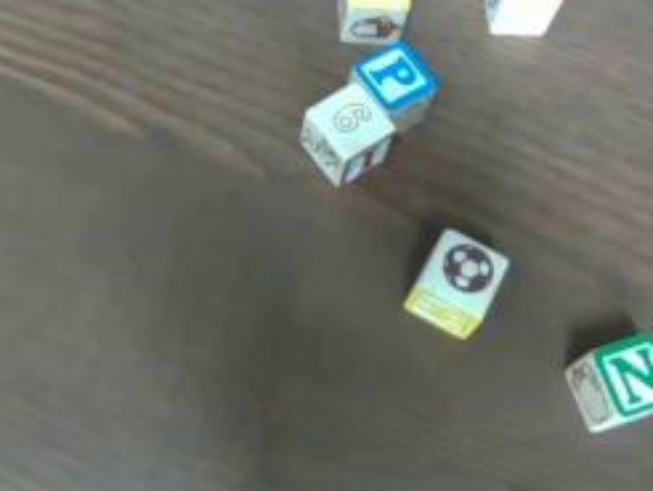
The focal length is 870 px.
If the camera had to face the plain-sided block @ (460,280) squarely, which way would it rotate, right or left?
right
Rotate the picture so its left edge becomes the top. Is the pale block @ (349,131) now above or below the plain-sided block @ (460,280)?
above
